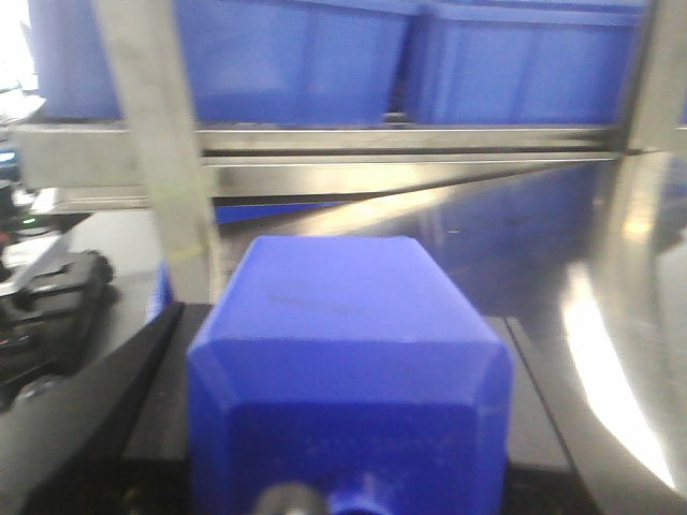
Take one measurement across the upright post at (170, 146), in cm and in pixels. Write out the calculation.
Real size ≈ 6.3 cm
Endpoints: (136, 154), (197, 141)
Size in pixels = √((197 - 136)² + (154 - 141)²) = 62 px
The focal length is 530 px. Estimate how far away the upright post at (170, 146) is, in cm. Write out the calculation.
Distance = focal length × real size / size in pixels = 530 × 6.3 / 62 = 53.9 cm
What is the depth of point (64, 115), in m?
0.61
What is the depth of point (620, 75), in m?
0.71
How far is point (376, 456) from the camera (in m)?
0.07
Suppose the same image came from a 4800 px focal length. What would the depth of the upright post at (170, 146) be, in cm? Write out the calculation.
Distance = focal length × real size / size in pixels = 4800 × 6.3 / 62 = 487.7 cm
